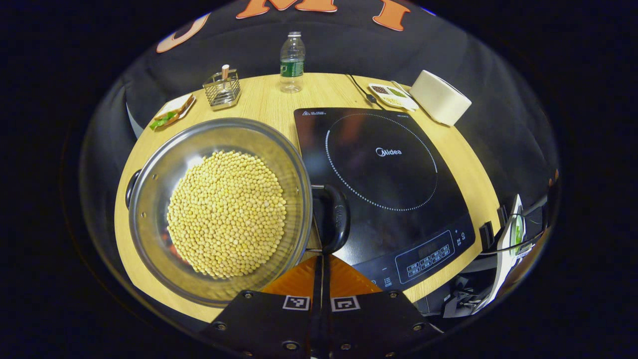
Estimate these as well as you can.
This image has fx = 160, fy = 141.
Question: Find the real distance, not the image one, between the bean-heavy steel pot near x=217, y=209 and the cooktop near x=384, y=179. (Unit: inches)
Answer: 8.5 in

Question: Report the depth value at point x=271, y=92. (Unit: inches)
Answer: 13.5 in

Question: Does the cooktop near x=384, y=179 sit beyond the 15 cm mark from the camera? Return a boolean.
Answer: true

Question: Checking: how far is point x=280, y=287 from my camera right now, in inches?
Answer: 2.9 in

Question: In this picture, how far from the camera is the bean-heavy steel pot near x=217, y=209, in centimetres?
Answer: 16.8 cm

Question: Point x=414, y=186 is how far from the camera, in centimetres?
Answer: 18.9 cm

